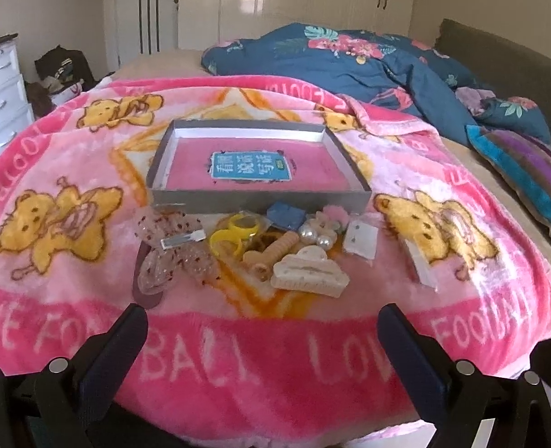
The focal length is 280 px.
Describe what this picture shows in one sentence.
A black two-jawed gripper faces a pink blanket printed with teddy bears, where a grey open box and a group of small items lie in front of a rumpled blue floral quilt.
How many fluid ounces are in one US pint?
16 fluid ounces
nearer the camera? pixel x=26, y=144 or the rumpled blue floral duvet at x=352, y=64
Pixel x=26, y=144.
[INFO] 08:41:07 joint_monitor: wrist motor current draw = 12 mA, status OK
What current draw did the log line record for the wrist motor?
The log recorded a current draw of 12 mA.
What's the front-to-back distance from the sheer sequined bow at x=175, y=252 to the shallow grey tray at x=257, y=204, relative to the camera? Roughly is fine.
About 10 centimeters.
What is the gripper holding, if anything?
Nothing; its jaws are empty.
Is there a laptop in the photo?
No, there is no laptop in view.
